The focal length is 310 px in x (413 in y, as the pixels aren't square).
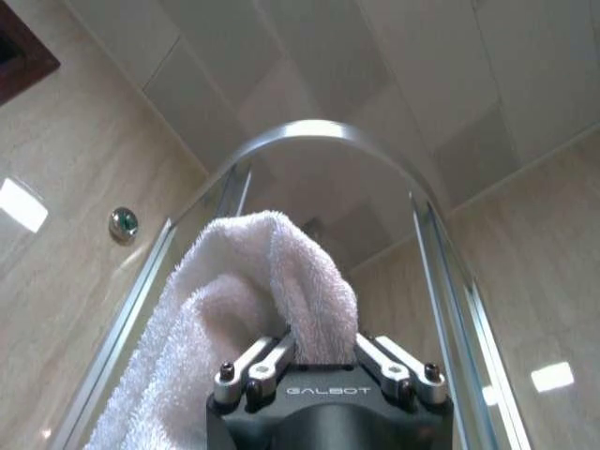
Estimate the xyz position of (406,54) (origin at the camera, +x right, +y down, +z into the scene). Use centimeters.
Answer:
(38.7, -49.5, 114.0)

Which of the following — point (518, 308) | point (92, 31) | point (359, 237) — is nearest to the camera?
point (518, 308)

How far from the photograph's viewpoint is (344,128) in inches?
36.88

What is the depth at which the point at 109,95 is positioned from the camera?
3.902ft

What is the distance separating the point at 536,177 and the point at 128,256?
1598 mm

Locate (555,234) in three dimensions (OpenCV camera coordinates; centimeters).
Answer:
(90.7, 1.1, 108.8)

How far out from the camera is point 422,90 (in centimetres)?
119.9

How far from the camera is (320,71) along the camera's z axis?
120.4cm

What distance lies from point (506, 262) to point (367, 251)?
24.65 inches

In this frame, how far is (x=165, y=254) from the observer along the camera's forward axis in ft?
3.639

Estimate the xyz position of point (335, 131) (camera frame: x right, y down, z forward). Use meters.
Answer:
(0.098, -0.228, 0.937)

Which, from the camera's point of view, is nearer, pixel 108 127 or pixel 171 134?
pixel 108 127

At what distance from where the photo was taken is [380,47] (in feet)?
3.730

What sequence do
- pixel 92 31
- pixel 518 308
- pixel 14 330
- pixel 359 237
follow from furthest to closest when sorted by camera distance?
pixel 359 237, pixel 92 31, pixel 518 308, pixel 14 330

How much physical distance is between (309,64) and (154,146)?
700 millimetres

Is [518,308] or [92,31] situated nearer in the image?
[518,308]

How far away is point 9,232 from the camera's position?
2.646ft

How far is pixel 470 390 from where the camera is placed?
0.642 m

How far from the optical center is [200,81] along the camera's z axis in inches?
49.71

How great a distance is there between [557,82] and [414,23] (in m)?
0.570

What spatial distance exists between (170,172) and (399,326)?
111.2cm

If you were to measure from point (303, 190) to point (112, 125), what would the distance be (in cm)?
80.6
